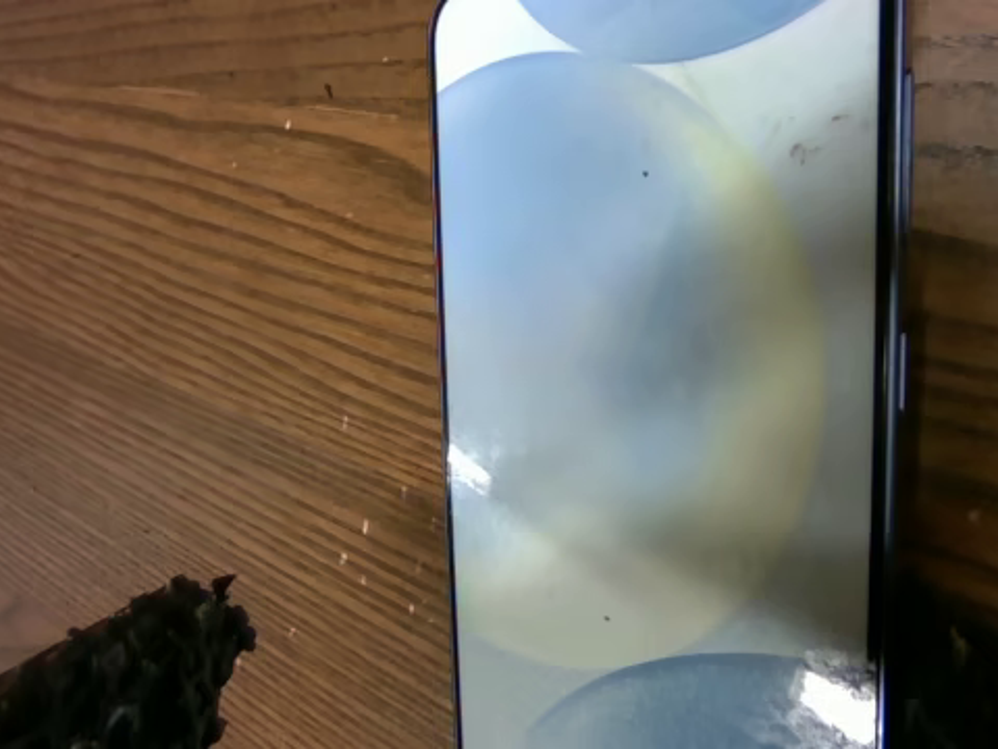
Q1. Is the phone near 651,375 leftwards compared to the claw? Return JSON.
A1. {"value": false}

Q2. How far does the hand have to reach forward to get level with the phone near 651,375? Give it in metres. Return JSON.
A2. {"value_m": 0.02}

